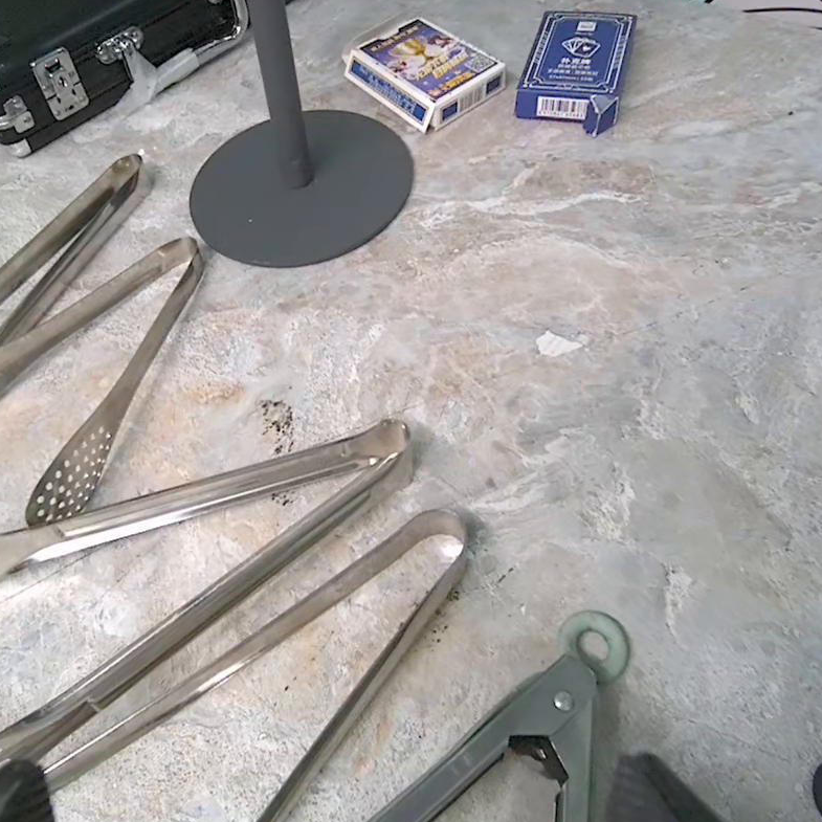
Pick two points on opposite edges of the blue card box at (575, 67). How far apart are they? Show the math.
Physical size ≈ 6.2 cm
Edges: (528, 58), (624, 78)
Size in the image = sqrt((624 - 528)^2 + (78 - 58)^2) = 98 px
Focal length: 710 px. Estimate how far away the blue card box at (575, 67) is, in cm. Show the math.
Depth = focal length * physical size / size in the image = 710 * 6.2 / 98 = 44.9 cm
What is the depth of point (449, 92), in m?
0.464
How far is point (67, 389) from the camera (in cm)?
38.9
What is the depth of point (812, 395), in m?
0.320
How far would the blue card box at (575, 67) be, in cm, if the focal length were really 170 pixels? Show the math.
Depth = focal length * physical size / size in the image = 170 * 6.2 / 98 = 10.8 cm
